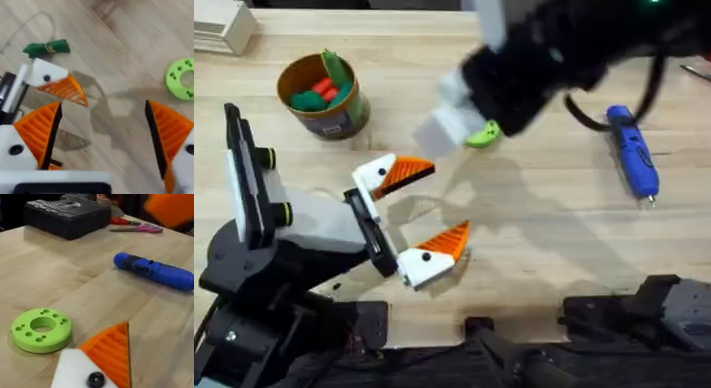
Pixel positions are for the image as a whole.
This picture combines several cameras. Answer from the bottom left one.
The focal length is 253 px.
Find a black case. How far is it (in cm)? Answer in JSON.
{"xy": [67, 214], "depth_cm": 69.0}
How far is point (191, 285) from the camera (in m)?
0.566
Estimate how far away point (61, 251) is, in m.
0.645
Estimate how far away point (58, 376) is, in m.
0.144
